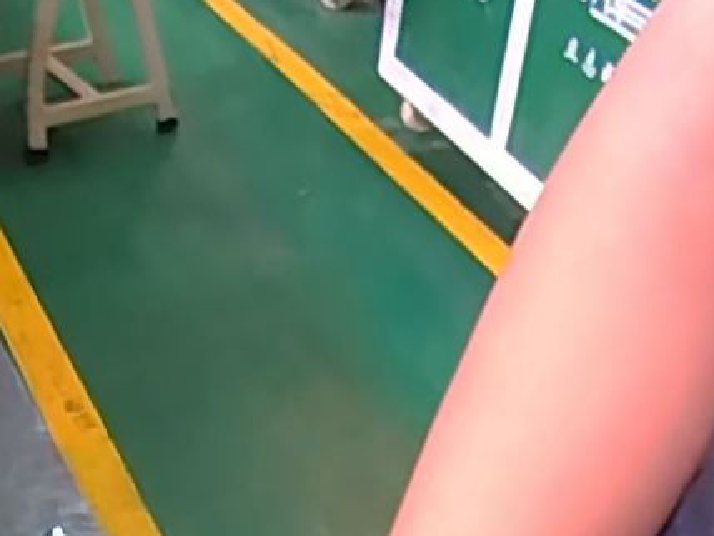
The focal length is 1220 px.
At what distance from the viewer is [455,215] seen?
8.447ft

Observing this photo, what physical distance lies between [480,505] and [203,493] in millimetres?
1646

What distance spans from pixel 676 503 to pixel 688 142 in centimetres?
10.1

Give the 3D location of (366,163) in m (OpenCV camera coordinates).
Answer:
(0.020, -0.227, 2.682)

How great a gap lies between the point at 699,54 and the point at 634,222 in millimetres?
44

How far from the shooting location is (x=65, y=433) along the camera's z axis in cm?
192.4

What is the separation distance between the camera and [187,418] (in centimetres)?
212.0

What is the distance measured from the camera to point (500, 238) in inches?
96.68

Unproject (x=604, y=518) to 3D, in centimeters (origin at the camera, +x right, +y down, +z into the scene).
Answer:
(6.6, 6.7, 32.8)

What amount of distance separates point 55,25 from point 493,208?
1.092 metres

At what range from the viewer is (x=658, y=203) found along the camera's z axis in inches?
12.43

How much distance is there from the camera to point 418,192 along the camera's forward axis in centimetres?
264.0

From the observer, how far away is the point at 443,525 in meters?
0.336

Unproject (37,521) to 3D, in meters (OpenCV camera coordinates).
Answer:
(-0.211, 0.168, 0.785)

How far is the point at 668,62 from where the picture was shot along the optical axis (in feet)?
1.048

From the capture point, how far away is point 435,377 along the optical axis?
2.371 meters
